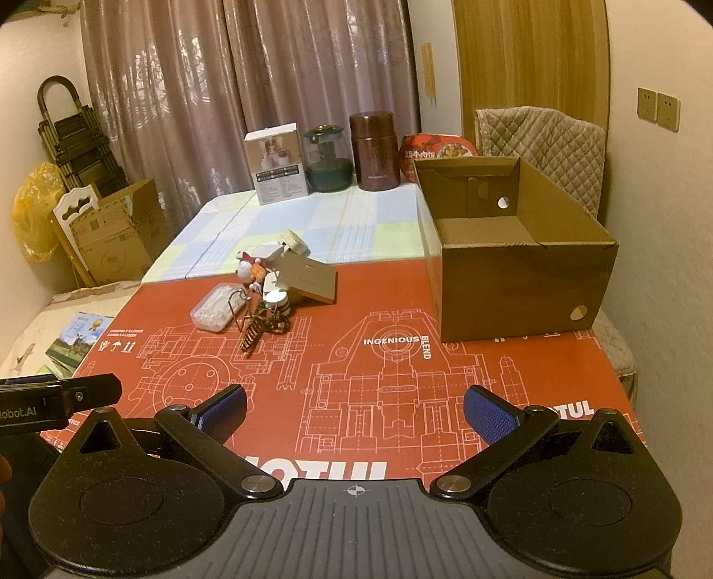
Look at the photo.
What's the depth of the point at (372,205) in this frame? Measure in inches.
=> Approx. 28.4 inches.
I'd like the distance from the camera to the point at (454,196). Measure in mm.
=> Approx. 597 millimeters.
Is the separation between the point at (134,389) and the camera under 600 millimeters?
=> Yep.
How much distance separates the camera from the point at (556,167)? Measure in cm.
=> Approx. 75.3 centimeters.
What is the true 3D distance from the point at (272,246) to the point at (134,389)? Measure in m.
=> Approx. 0.323 meters.
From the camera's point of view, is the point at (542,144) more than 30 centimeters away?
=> Yep.
